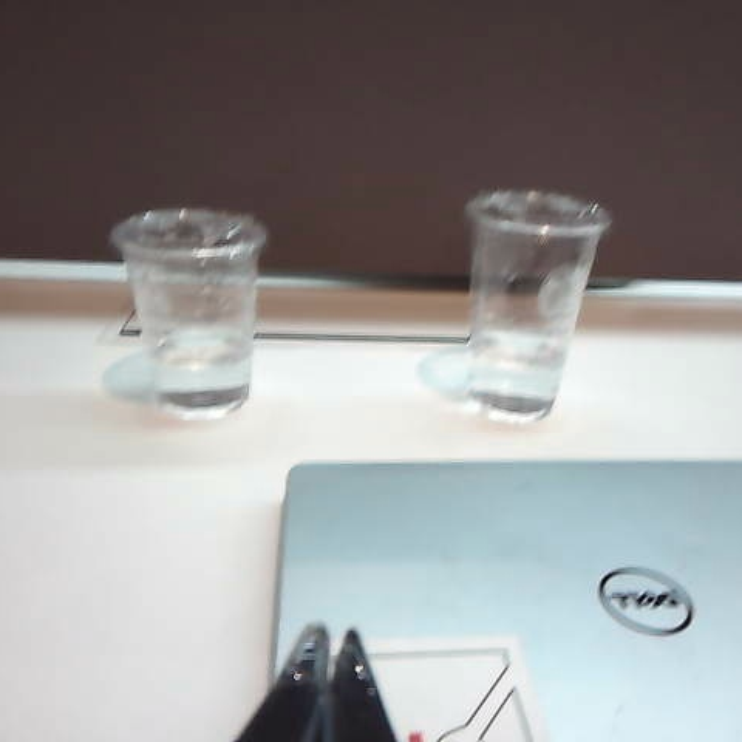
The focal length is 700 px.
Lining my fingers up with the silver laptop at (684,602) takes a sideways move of 13 cm to the right.
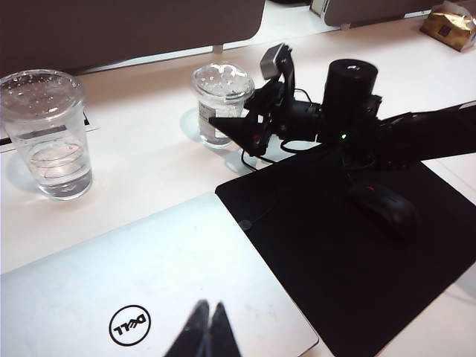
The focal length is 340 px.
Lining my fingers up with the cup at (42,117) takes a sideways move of 20 cm to the left.
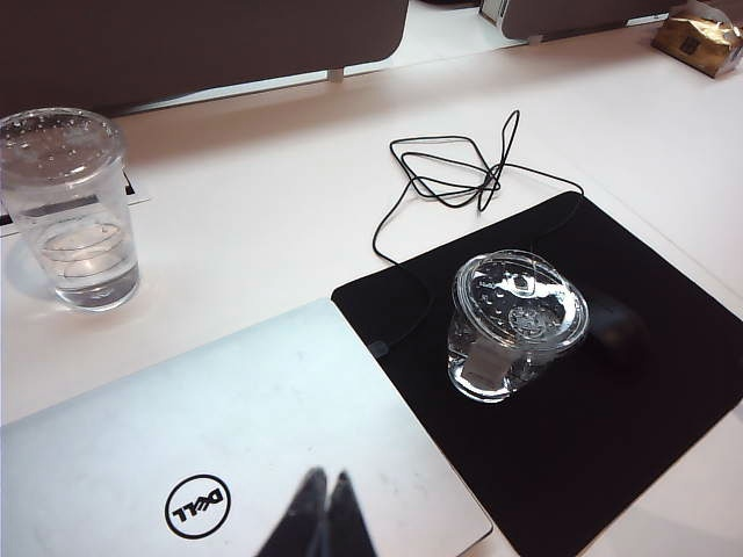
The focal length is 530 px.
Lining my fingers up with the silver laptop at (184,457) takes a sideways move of 13 cm to the left.
